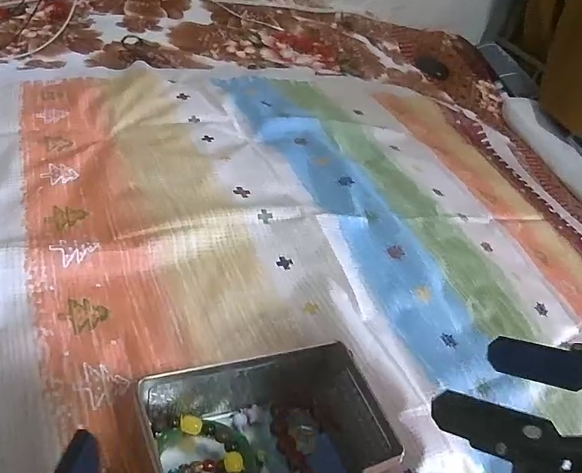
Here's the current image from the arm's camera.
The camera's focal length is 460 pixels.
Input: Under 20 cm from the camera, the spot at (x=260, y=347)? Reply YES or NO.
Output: NO
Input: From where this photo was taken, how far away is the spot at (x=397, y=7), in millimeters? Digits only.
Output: 1202
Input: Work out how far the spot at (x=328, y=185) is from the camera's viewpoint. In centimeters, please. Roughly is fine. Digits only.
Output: 57
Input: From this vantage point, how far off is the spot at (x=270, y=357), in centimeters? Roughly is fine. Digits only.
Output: 27
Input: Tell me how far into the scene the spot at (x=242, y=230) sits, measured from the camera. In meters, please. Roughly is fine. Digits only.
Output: 0.45
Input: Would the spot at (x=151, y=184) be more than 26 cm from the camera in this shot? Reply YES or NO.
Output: YES
